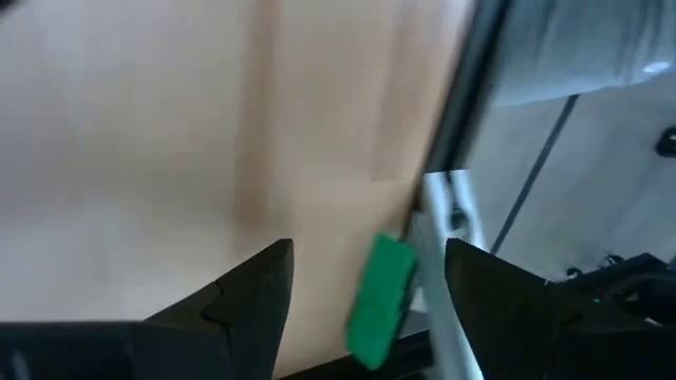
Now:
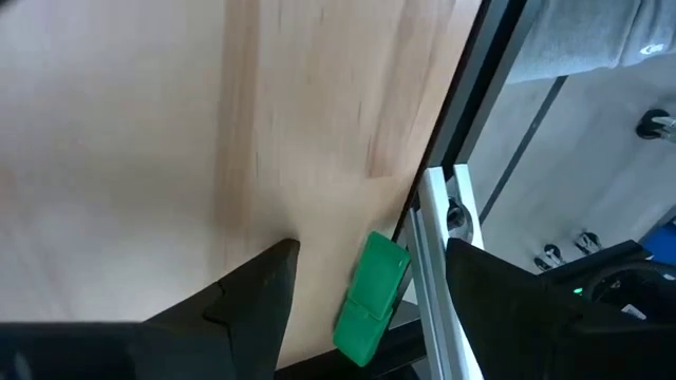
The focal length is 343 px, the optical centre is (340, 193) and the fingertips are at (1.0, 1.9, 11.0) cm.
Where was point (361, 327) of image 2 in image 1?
[371, 328]
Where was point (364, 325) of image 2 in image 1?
[374, 325]
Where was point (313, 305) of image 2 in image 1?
[322, 306]
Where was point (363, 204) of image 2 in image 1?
[369, 207]
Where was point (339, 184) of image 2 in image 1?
[347, 187]
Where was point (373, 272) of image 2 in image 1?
[380, 273]
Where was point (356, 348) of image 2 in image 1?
[367, 351]
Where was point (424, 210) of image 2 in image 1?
[425, 213]
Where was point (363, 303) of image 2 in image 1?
[372, 303]
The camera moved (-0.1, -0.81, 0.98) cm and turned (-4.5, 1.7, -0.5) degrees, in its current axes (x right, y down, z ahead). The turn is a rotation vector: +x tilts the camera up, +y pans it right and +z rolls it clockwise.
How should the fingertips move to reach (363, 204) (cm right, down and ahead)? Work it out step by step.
In image 1: (369, 207)
Lens distortion: small
Without the rotation = (369, 207) rotated by (4.5, -1.7, 0.5) degrees = (359, 180)
Shift in y = 180 − 204 = -24 px
Pixels from centre = 180 − 193 = -13 px
Depth = (focal length × move down − pixels from centre × move ahead) / shift = (343 × (-0.81) − (-13) × 0.98) / (-24) = (-277.83 − (-12.74)) / (-24) = -265.09 / (-24) = 11.0 cm
Right of the camera = (x − centre x) × depth / focal length = (363 − 340) × 11.0 / 343 = 0.7 cm
Down from the camera = (y − centre y) × depth / focal length = (204 − 193) × 11.0 / 343 = 0.4 cm
Offset = (right, down, depth) − fingertips = (0.7, 0.4, 11.0) − (1.0, 1.9, 11.0) = (-0.3, -1.5, 0.0) cm
Would closing now pinch that exact spot? maybe
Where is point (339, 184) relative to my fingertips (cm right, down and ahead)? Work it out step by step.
In image 1: (347, 187)
Lens distortion: small
Without the rotation = (347, 187) rotated by (4.5, -1.7, 0.5) degrees = (337, 160)
Shift in y = 160 − 184 = -24 px
Pixels from centre = 160 − 193 = -33 px
Depth = (focal length × move down − pixels from centre × move ahead) / shift = (343 × (-0.81) − (-33) × 0.98) / (-24) = (-277.83 − (-32.34)) / (-24) = -245.49 / (-24) = 10.2 cm
Right of the camera = (x − centre x) × depth / focal length = (339 − 340) × 10.2 / 343 = 0.0 cm
Down from the camera = (y − centre y) × depth / focal length = (184 − 193) × 10.2 / 343 = -0.3 cm
Offset = (right, down, depth) − fingertips = (0.0, -0.3, 10.2) − (1.0, 1.9, 11.0) = (-1.0, -2.2, -0.8) cm
Would closing now pinch that exact spot? no
